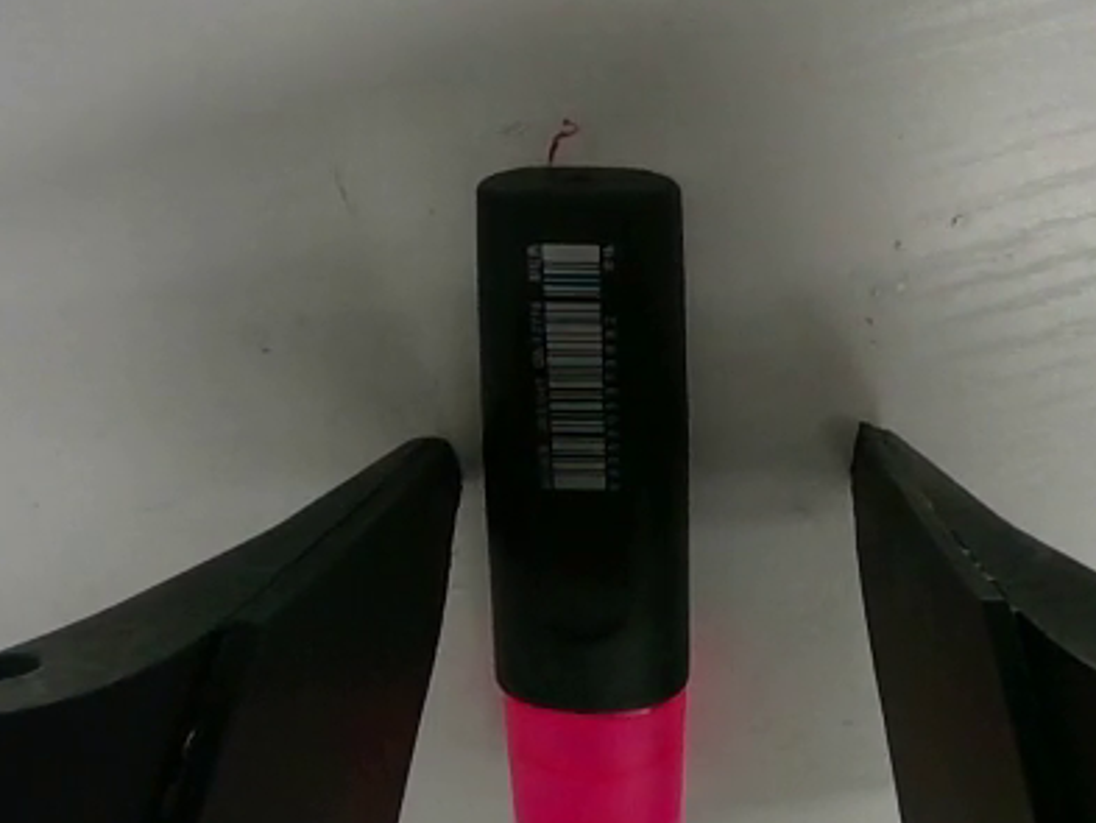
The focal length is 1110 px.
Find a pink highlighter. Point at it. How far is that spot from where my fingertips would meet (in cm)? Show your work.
Where the fingertips would meet: pixel (652, 457), depth: about 14.9 cm
Pink highlighter: pixel (578, 244), depth: about 12.6 cm
Ahead = object depth - fingertip depth = 12.6 - 14.9 = -2.3 cm
Right of the fingertips: about -0.8 cm
Down from the fingertips: about -2.7 cm
Distance = sqrt(ahead^2 + right^2 + down^2) = sqrt((-2.3)^2 + (-0.8)^2 + (-2.7)^2) = 3.6 cm
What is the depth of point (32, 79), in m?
0.128
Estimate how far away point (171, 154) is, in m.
0.132
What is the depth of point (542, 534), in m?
0.138
